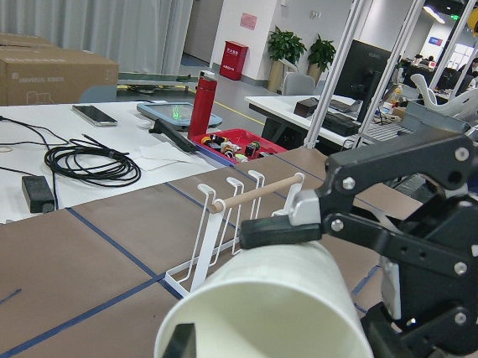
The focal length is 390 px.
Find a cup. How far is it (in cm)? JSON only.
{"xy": [273, 315], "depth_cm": 19.0}
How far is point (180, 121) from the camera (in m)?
1.421
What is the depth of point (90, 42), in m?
3.647
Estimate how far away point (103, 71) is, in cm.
300.4
